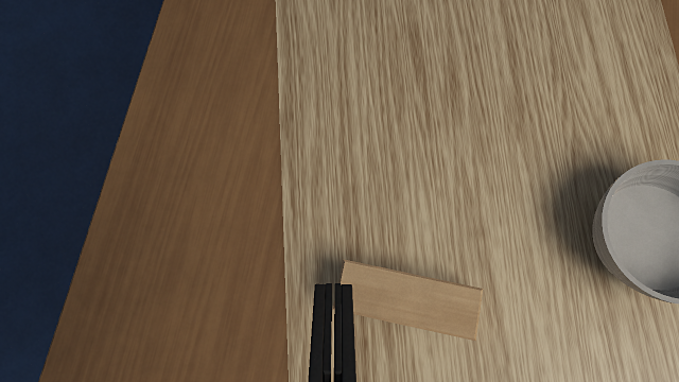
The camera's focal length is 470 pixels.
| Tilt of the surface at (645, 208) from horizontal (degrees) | 0 |
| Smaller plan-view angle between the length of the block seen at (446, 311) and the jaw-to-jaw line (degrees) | 11 |
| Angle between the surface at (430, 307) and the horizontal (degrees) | 0 |
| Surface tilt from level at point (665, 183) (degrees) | 70 |
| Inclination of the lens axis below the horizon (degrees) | 75 |
